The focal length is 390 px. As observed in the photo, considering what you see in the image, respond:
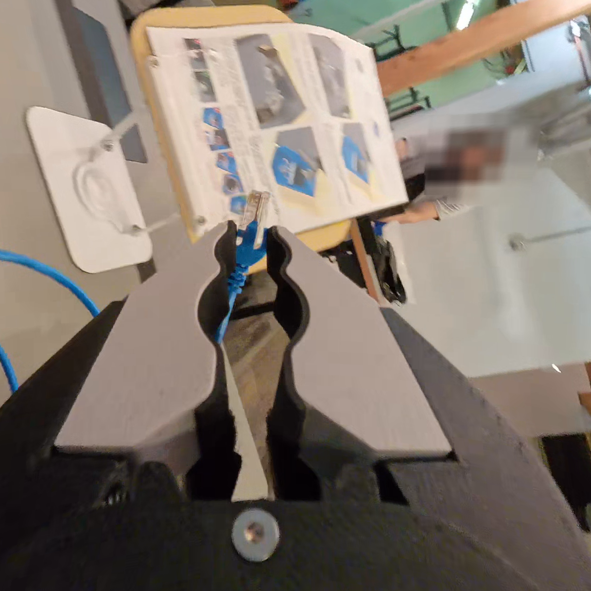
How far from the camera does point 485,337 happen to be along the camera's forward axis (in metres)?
4.68

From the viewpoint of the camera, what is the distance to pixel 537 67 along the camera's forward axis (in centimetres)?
343.1

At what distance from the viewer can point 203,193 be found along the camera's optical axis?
45.3 cm

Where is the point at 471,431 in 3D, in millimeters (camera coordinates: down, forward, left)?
(22, 72, -29)

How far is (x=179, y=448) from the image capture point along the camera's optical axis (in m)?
0.07

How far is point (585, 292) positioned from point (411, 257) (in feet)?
5.50

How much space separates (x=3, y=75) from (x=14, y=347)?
1.080 feet

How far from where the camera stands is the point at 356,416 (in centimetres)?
7.2

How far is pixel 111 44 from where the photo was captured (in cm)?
63.2

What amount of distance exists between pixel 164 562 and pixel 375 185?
2.039 feet

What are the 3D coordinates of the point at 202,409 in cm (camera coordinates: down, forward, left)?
(2.0, 7.0, 1.7)

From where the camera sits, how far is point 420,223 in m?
4.49

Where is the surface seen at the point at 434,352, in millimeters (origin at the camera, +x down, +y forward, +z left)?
(11, 87, -28)

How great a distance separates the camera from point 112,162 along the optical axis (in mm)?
568

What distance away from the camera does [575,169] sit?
4.05 meters
